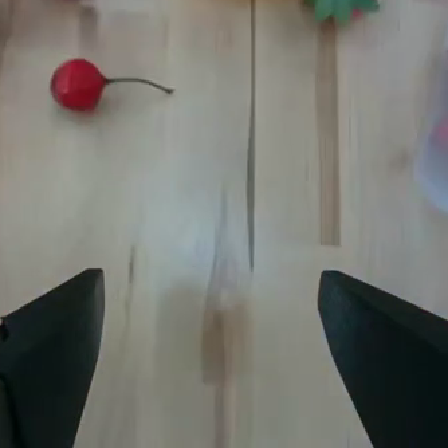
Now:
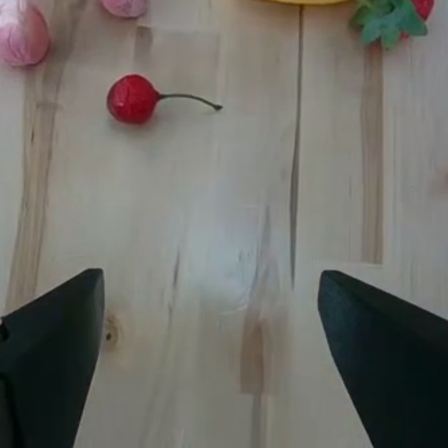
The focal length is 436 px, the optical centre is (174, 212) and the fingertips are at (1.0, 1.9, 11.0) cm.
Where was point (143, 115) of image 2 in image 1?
[90, 101]
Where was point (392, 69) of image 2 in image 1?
[346, 46]
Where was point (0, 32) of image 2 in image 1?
out of view
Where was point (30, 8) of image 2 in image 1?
out of view
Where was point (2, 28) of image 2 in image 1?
out of view
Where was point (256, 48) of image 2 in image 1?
[207, 28]
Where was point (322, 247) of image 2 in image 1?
[282, 233]
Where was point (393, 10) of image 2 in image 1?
out of view
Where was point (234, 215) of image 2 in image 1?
[190, 203]
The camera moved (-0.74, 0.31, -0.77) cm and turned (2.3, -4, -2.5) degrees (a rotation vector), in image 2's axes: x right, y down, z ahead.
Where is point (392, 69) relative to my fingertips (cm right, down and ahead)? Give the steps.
Same point in image 1: (346, 46)
Lens distortion: small
With the camera's turn undone = (346, 46) rotated by (-2.3, 4, 2.5) degrees = (386, 69)
Shift in x = 386 − 392 = -6 px, too small to triangulate
Estimated depth ≈ 22.8 cm
Right of the camera ≈ 11.5 cm
Down from the camera ≈ -7.6 cm
From the fingertips = (right, down, depth) − fingertips = (11.5, -7.6, 22.8) − (1.0, 1.9, 11.0) = (10.5, -9.5, 11.8) cm
Between the fingers? no
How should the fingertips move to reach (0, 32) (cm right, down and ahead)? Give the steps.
Same point in image 1: out of view, so can't triangulate
Estimated depth ≈ 19.3 cm
Right of the camera = (x − centre x) × depth ÷ focal length = (0 − 174) × 19.3 ÷ 436 = -7.7 cm
Down from the camera = (y − centre y) × depth ÷ focal length = (32 − 212) × 19.3 ÷ 436 = -8.0 cm
From the fingertips = (right, down, depth) − fingertips = (-7.7, -8.0, 19.3) − (1.0, 1.9, 11.0) = (-8.7, -9.9, 8.3) cm
Between the fingers? no
